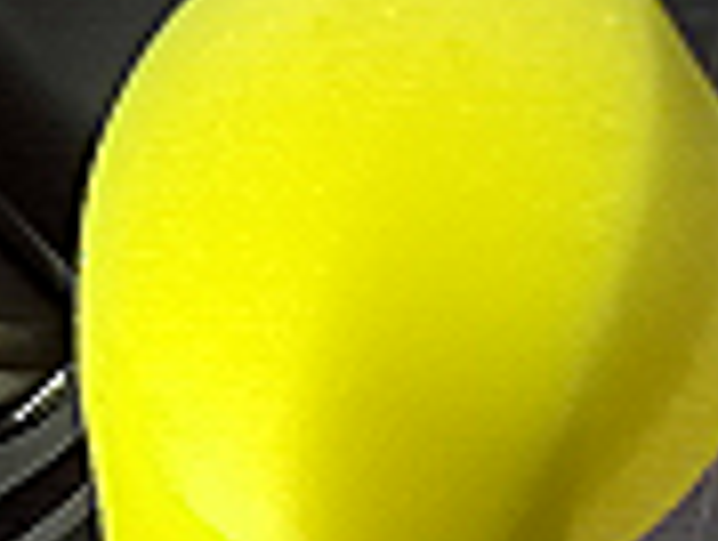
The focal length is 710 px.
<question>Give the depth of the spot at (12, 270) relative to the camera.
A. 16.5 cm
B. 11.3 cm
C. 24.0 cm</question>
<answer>C</answer>
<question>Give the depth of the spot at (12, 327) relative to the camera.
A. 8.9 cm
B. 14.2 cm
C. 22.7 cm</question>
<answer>C</answer>
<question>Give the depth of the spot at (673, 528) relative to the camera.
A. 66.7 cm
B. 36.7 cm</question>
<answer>A</answer>
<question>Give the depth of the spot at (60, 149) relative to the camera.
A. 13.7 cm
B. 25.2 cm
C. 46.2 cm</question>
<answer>B</answer>
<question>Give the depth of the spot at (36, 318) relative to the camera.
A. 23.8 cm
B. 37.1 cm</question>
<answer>A</answer>
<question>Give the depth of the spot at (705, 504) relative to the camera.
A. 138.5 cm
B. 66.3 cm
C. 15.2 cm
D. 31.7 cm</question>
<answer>B</answer>
